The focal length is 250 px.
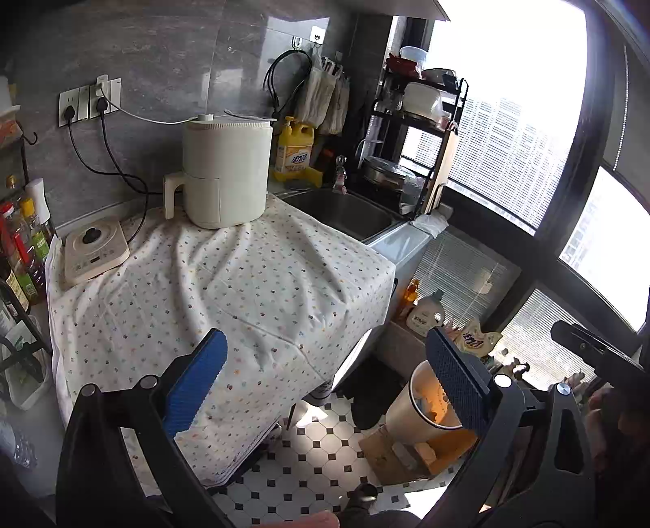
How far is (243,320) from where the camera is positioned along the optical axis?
380 millimetres

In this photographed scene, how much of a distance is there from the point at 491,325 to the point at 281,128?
1.221 m

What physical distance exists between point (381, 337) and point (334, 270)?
2.933 feet

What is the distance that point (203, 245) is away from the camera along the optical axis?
1.654 feet

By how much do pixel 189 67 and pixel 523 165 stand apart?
1.175 metres

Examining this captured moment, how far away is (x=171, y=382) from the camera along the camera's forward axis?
2.66 inches

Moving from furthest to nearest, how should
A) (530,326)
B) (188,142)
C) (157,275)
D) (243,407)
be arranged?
1. (530,326)
2. (188,142)
3. (157,275)
4. (243,407)

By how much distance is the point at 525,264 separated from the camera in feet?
2.559

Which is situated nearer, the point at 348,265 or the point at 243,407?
the point at 243,407

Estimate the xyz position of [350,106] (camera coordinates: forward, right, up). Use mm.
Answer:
(881, 106, 627)

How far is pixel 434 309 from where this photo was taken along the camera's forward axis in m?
1.062

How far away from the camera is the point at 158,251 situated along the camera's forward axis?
461 mm

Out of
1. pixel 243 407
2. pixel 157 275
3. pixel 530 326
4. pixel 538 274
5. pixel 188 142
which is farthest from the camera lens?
pixel 530 326

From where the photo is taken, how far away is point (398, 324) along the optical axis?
1.174 metres

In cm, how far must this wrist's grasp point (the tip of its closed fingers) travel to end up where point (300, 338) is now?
26.2

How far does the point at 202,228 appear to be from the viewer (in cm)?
55.2

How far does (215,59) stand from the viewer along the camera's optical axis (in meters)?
0.482

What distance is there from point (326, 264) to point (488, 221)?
75.3 centimetres

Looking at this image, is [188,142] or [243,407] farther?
[188,142]

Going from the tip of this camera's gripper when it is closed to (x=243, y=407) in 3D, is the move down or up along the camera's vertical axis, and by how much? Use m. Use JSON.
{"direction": "down", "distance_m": 0.179}

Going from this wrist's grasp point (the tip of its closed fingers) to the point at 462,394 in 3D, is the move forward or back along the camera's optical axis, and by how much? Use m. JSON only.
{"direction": "back", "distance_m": 0.057}

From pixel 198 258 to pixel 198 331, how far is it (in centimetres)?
19.2

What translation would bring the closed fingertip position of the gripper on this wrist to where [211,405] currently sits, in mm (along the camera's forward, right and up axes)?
(127, -146, -152)

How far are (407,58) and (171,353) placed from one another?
1.116 meters

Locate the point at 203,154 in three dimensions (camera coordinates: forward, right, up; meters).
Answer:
(0.446, -0.253, 0.222)

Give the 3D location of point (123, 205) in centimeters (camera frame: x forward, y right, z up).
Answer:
(51.0, -55.2, 15.0)
